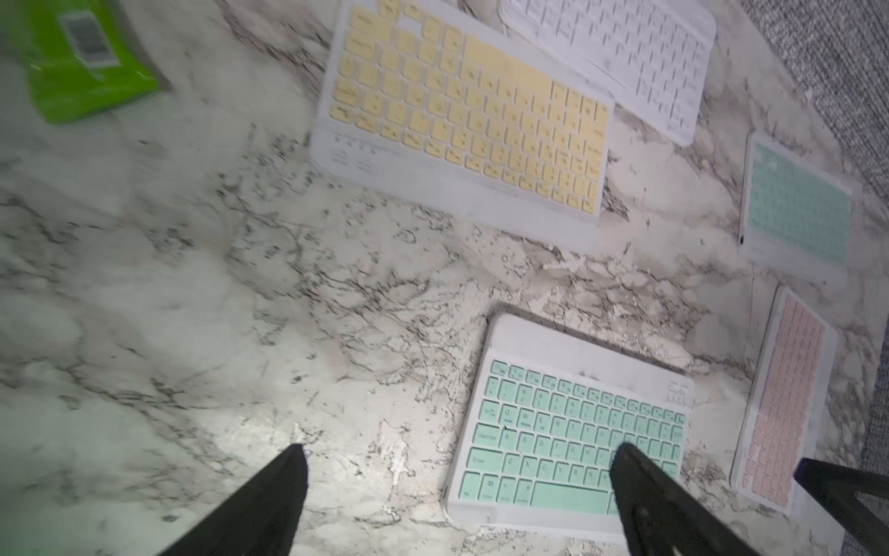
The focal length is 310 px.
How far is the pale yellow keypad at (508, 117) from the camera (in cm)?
25.8
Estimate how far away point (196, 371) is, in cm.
18.6
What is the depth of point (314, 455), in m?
0.207
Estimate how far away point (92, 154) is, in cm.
17.1
